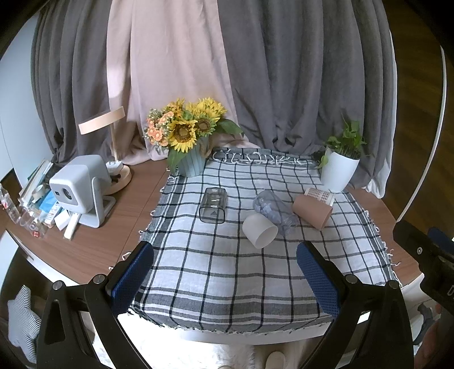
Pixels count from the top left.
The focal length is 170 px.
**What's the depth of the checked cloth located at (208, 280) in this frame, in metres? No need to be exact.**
0.33 m from the camera.

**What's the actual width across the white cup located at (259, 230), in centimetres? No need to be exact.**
The white cup located at (259, 230): about 8 cm.

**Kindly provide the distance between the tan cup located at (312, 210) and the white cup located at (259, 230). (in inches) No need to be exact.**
Roughly 7 in.

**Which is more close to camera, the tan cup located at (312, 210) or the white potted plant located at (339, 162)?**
The nearer one is the tan cup.

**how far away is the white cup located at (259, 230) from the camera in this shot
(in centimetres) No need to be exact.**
It's about 37 cm away.

